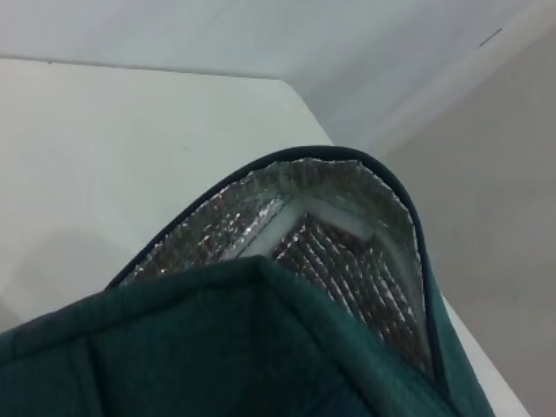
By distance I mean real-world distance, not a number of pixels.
[request] How much is the distance from point <244, 16> to point <37, 113>? Roughly is fine.
[reply] Roughly 0.22 m.
[request] Which one's further back, point <37, 113> or point <258, 122>?
[reply] Farther: point <258, 122>
[request] Estimate how far from the lens point <473, 52> is. Roughly is fine.
[reply] It's 1.25 m away.
[request] is the camera less than 0.8 m away from point <515, 289>
(Y/N)
[reply] N.
[request] Does point <407, 115> or point <244, 16> sit farther from the camera?
[reply] Point <407, 115> sits farther back.
[request] How far into the scene is point <186, 173>, counting from the camera? Roughly is fine.
[reply] 0.59 m or so.
[request] What distance separates point <407, 115> from point <186, 173>? Roughly is fine.
[reply] It comes to 0.85 m.
